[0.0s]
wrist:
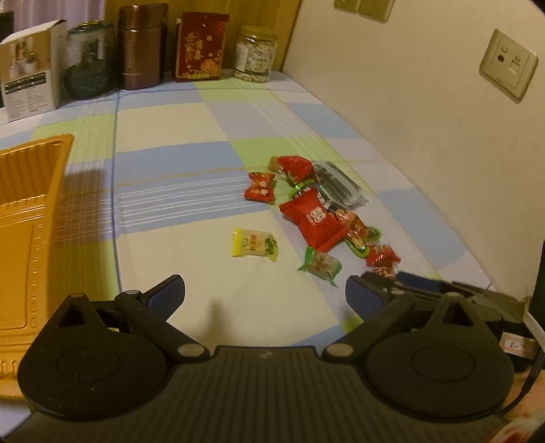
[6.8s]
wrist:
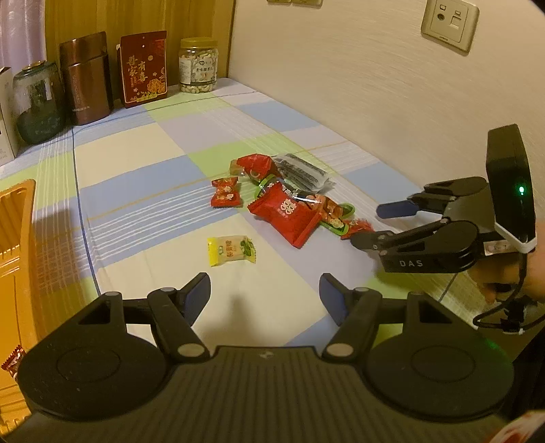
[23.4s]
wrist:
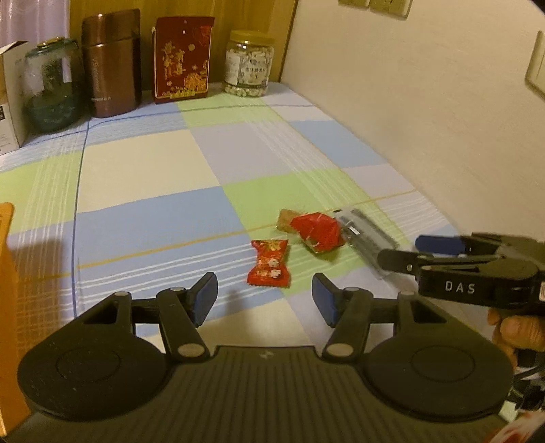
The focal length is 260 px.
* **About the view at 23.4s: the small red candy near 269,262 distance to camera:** 20.3 centimeters
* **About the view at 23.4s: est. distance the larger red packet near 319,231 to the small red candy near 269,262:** 4.9 centimeters
